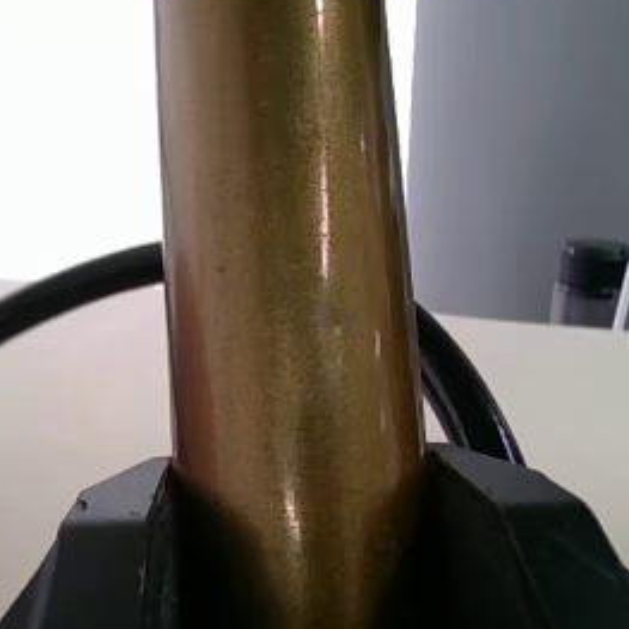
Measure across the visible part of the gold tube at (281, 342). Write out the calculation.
Real span ≈ 2.4 cm
Edges: (170, 349), (411, 335)
Apparent span = sqrt((411 - 170)^2 + (349 - 335)^2) = 241 px
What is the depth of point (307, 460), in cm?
8.7
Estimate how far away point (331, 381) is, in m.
0.089
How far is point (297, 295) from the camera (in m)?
0.090
